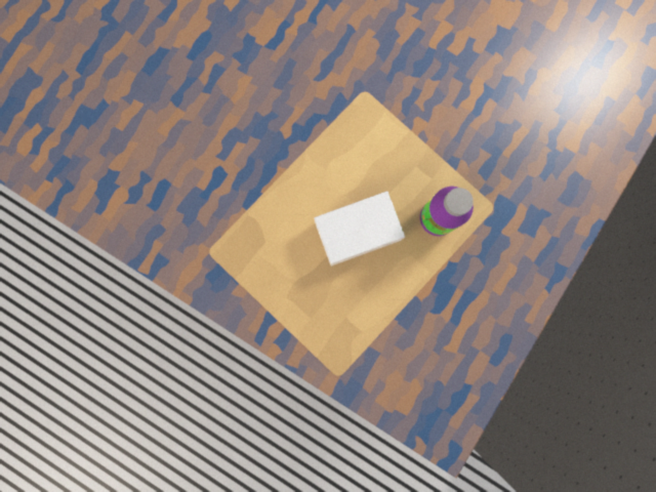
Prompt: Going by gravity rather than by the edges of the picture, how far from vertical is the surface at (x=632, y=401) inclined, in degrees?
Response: About 0°.

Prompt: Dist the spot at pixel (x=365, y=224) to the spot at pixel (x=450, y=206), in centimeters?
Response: About 11.7 cm.

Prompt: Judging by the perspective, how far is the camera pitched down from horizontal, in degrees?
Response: About 84°.

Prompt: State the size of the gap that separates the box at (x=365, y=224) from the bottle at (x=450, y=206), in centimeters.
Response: About 3.3 cm.

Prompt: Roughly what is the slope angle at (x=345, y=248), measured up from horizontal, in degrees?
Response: About 0°.

